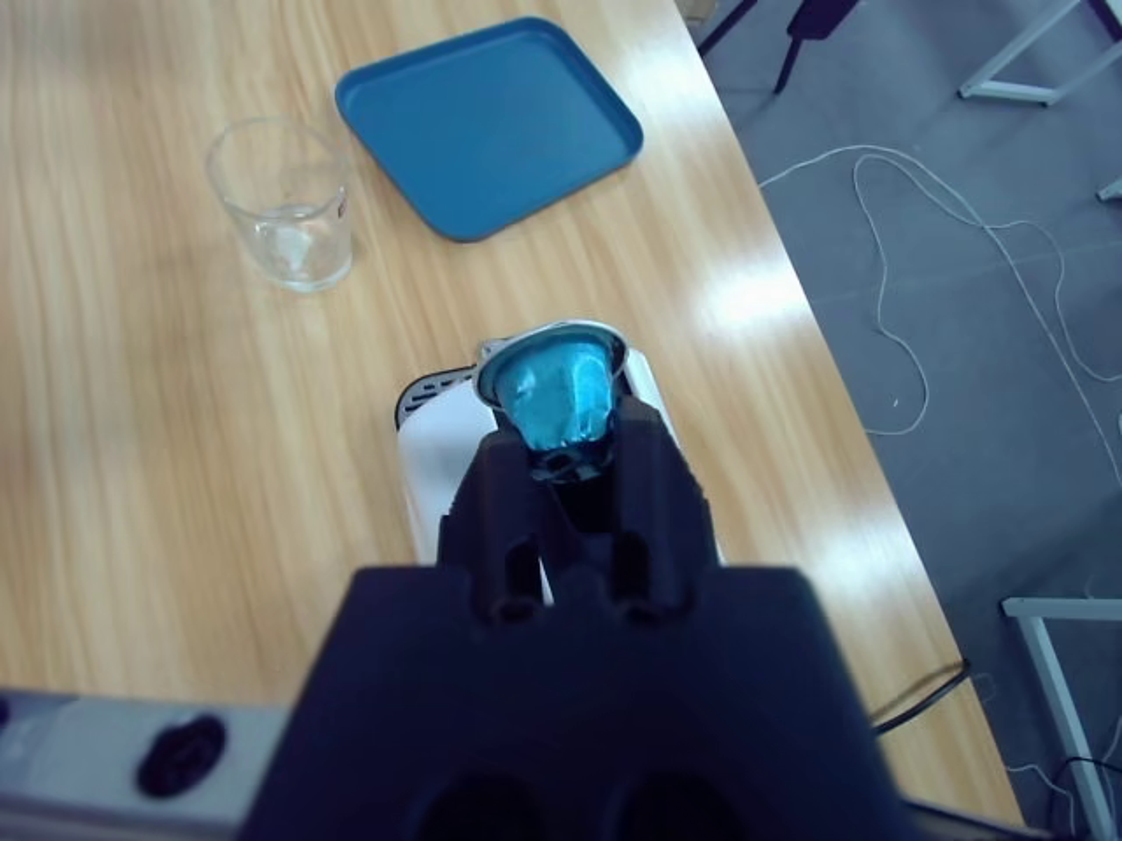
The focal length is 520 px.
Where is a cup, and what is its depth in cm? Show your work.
Location: (277, 176)
Edge pixels: (248, 119), (337, 280)
Apparent size = √((337 - 248)² + (280 - 119)²) = 184 px
Real size ≈ 13.6 cm
Distance = focal length × real size / apparent size = 520 × 13.6 / 184 = 38.4 cm
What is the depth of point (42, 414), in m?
0.300
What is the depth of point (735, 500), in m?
0.434
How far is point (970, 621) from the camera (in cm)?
145.2
